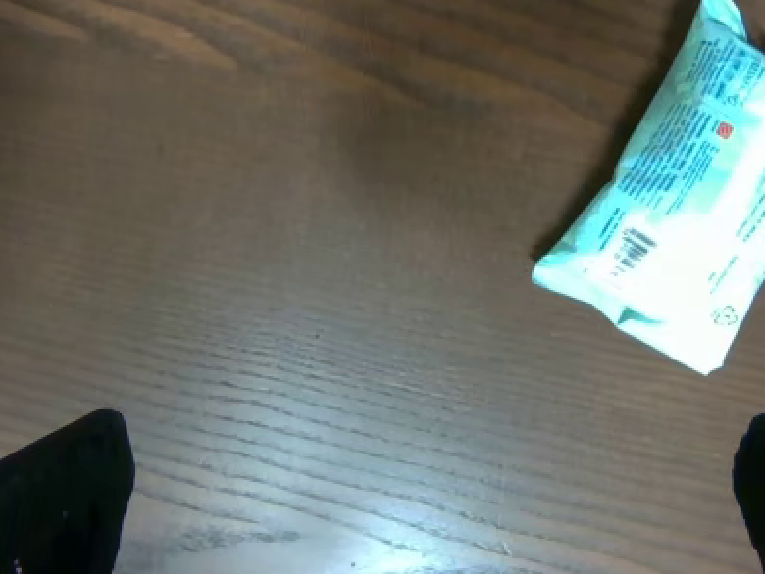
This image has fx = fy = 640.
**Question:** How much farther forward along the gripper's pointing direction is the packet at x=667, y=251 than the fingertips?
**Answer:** 5.5 inches

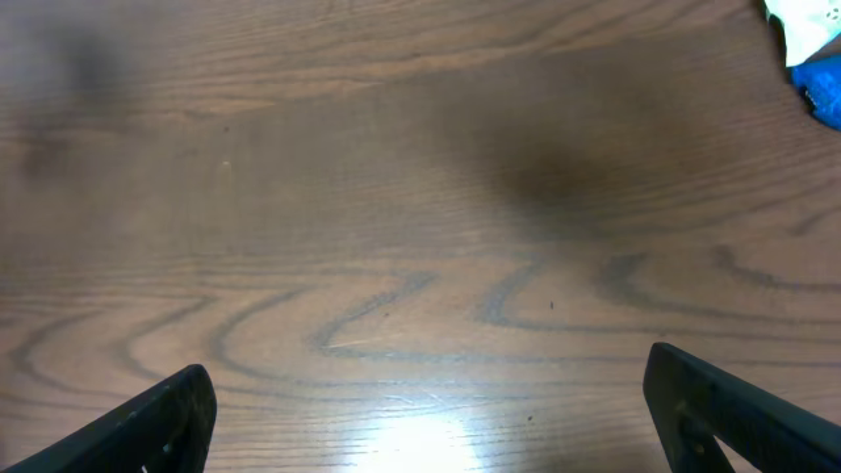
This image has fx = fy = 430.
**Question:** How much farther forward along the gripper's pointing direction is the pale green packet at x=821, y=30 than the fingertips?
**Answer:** 10.1 inches

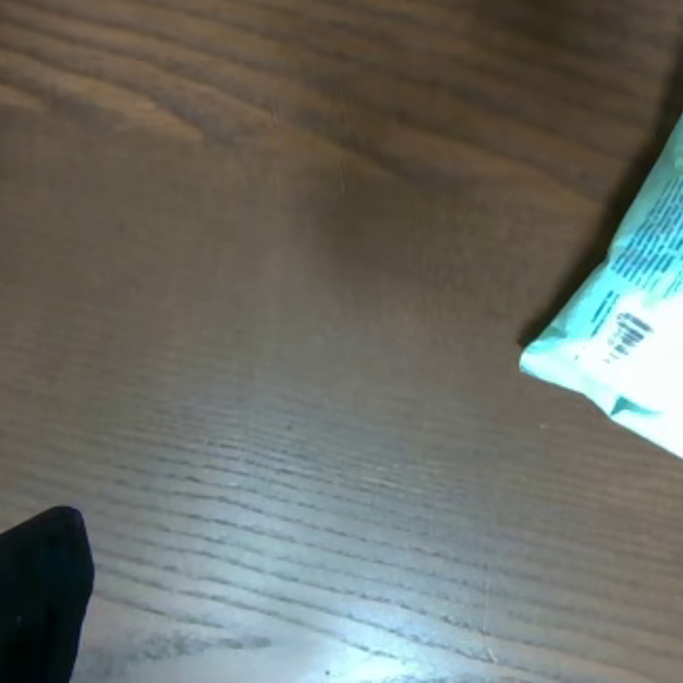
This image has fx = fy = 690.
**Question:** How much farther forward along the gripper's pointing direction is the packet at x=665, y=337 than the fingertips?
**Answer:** 5.5 inches

